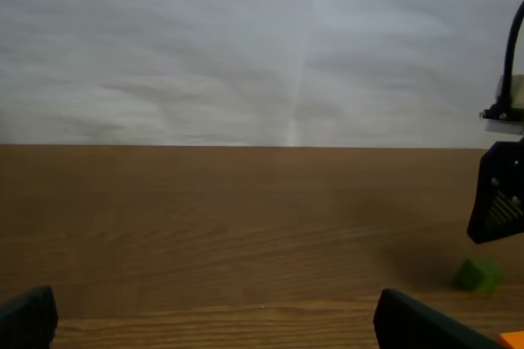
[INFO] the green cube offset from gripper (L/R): Right by 11.0 inches
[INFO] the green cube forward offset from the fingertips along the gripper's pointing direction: 8.1 inches
